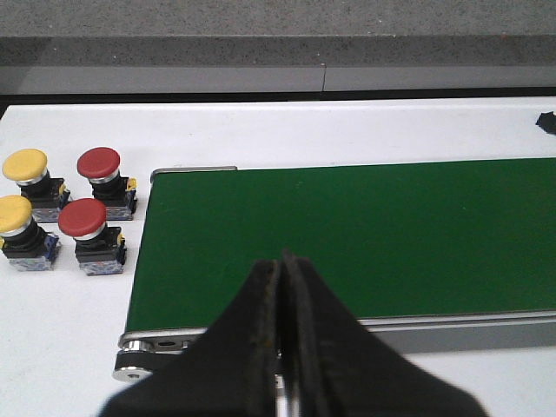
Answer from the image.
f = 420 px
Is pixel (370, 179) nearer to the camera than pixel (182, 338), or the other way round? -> Pixel (182, 338)
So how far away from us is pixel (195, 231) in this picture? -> 352 mm
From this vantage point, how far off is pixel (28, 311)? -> 375 mm
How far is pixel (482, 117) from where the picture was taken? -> 552 mm
